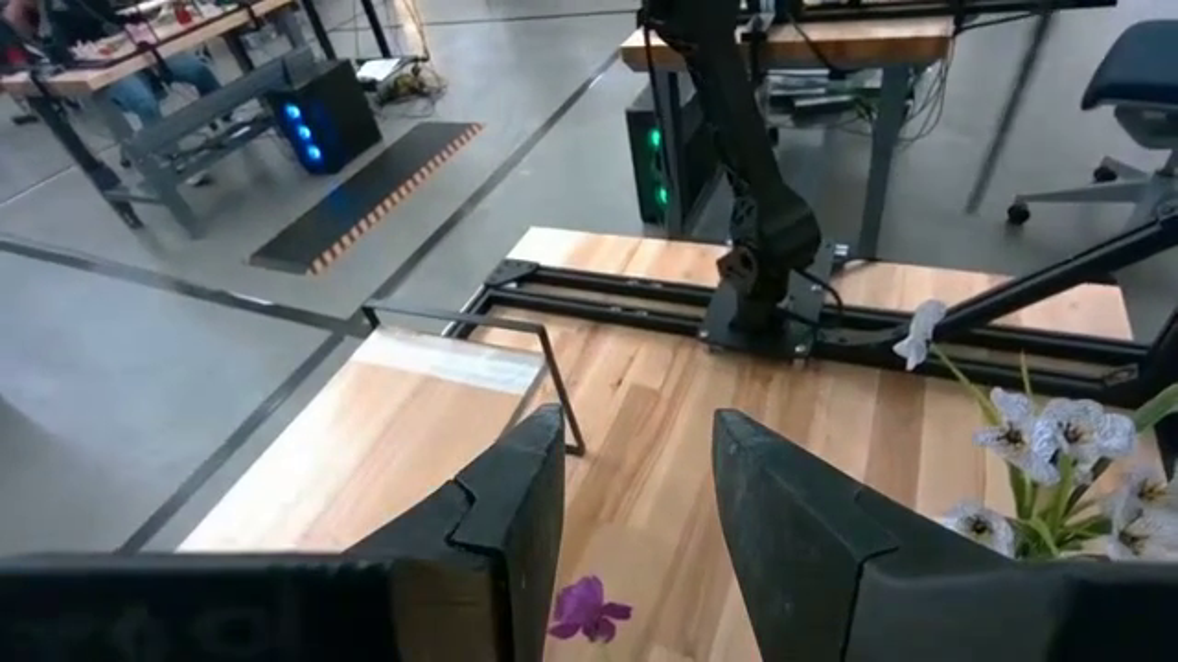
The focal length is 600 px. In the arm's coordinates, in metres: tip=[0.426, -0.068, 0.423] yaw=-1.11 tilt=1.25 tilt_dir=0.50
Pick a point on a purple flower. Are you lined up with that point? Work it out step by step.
Purple flower: pixel (586, 615)
Spot straight below the gripper: below the image
Offset right in the image ≈ -0.037 m
Offset up in the image ≈ 0.053 m
Image right, in the arm's axes = (cos(yaw), sin(yaw)) = (cos(-1.11), sin(-1.11)) = (0.445, -0.896)
Image up, in the arm's axes = (-sin(yaw), cos(yaw)) = (0.896, 0.445)
Move = offset right · image right + offset up · image up = -0.037 · (0.445, -0.896) + 0.053 · (0.896, 0.445) = (0.031, 0.057) m
New position = tip + move = (0.426, -0.068) + (0.031, 0.057) = (0.457, -0.011) m
Distance to move = √(0.031² + 0.057²) = 0.065 m
Lined up (within 0.02 m)? 0.065 ≥ 0.02, so no
